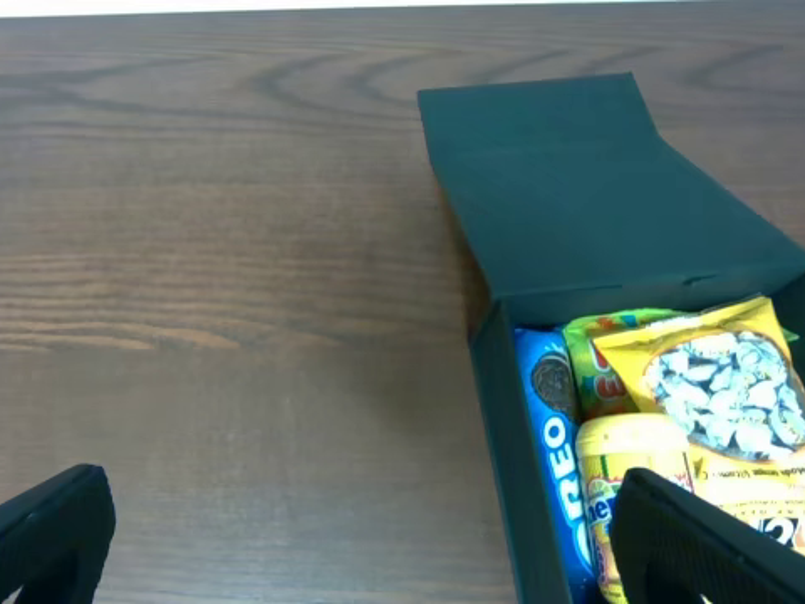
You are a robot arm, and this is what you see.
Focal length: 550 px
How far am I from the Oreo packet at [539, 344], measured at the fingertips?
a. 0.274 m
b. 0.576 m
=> a.
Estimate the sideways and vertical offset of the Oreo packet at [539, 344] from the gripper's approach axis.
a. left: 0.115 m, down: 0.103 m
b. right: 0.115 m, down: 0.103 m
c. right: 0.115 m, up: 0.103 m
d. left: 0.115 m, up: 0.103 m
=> b.
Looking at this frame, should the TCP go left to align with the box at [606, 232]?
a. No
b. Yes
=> a.
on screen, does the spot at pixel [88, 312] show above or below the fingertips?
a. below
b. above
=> b.
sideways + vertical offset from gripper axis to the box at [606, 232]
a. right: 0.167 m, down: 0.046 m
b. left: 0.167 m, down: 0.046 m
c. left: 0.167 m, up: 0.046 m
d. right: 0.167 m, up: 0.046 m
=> a.
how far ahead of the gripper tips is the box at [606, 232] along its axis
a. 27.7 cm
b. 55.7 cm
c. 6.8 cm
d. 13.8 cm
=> a.
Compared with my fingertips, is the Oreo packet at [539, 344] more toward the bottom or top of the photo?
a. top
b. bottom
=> a.
